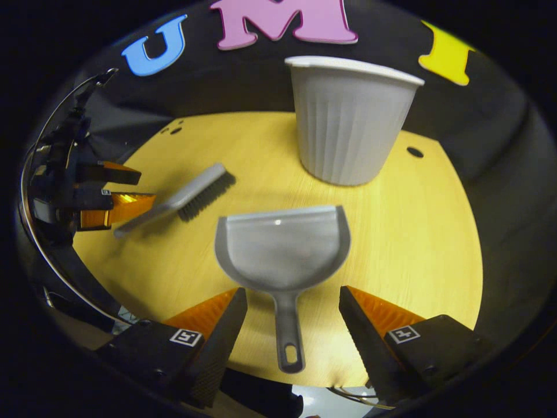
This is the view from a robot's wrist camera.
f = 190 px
depth of the point at (322, 327)
Answer in cm.
=> about 18 centimeters
depth of the grey dustpan at (284, 246)
Answer in cm.
=> about 26 centimeters
depth of the white ribbed garbage bin at (347, 125)
Answer in cm.
=> about 21 centimeters
depth of the point at (246, 281)
Answer in cm.
=> about 23 centimeters
depth of the point at (307, 318)
Answer in cm.
=> about 19 centimeters
